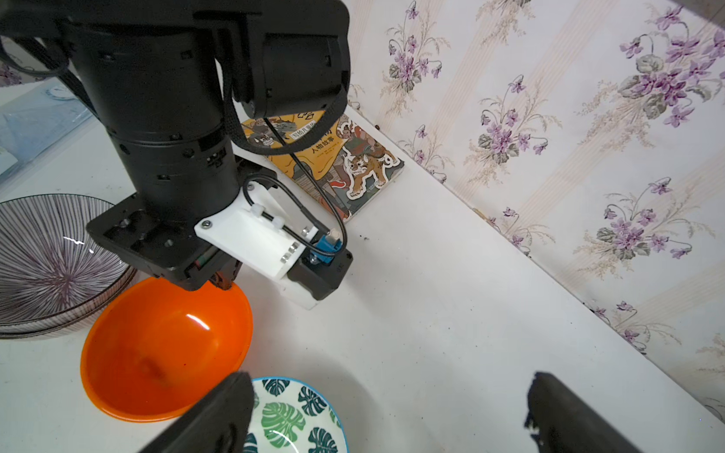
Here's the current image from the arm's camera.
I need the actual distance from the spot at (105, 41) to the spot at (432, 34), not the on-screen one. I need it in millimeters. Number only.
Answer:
467
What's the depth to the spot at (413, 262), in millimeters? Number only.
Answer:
417
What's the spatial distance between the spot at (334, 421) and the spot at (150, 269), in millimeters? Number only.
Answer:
163
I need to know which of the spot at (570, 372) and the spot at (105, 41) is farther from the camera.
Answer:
spot at (570, 372)
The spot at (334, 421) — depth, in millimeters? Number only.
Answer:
230
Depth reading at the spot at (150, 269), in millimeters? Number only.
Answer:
184
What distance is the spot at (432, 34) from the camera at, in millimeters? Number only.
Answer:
469
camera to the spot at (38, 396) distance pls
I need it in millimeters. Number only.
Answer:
253
